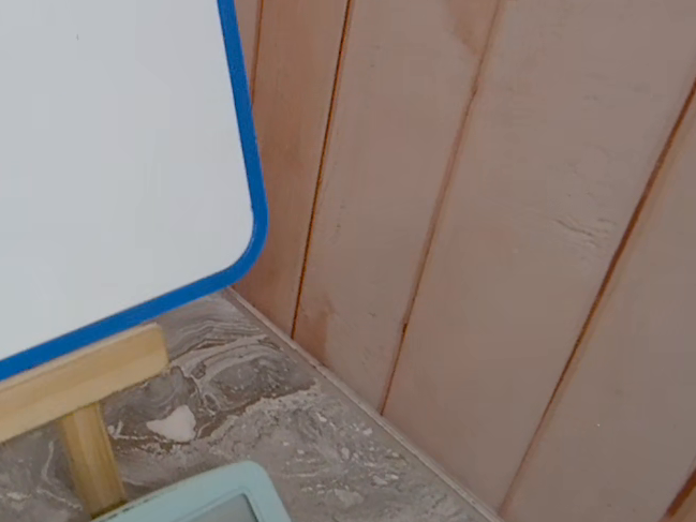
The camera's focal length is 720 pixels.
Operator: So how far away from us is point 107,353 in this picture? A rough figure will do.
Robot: 0.22 metres, roughly.
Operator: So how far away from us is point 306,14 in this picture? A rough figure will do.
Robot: 0.36 metres, roughly.
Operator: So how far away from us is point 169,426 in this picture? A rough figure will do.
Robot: 0.32 metres, roughly.
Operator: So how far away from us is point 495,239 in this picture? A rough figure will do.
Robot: 0.33 metres, roughly.
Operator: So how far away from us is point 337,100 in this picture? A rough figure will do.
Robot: 0.36 metres, roughly.
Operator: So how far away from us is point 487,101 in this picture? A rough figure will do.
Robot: 0.31 metres, roughly.
